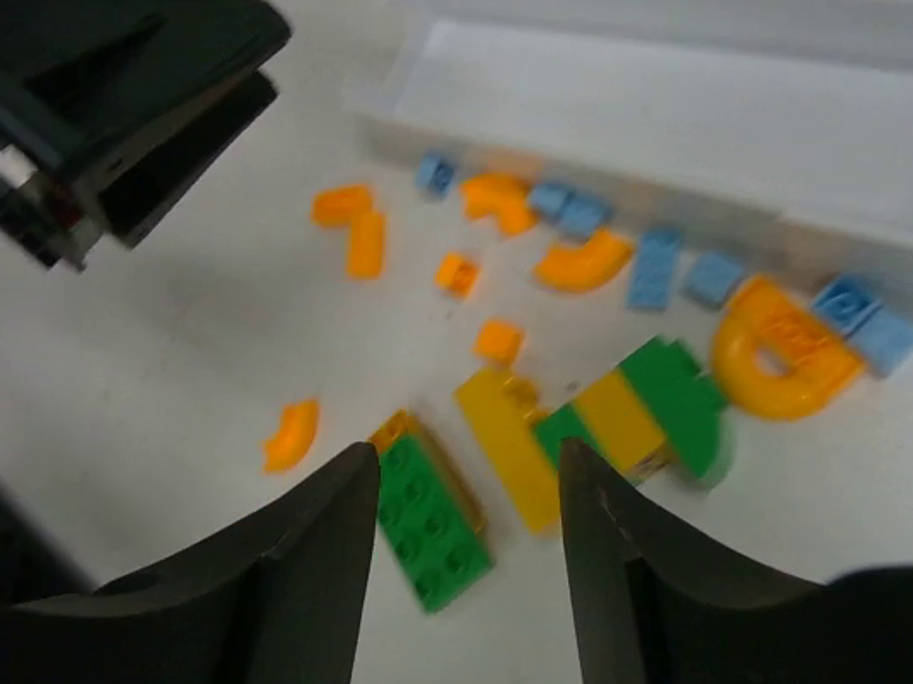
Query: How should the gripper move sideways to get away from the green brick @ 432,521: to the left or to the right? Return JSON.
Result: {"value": "right"}
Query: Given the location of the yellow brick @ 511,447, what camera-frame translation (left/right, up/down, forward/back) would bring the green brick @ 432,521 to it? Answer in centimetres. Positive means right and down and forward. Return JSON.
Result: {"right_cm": 2.9, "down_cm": -2.9, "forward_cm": -1.2}
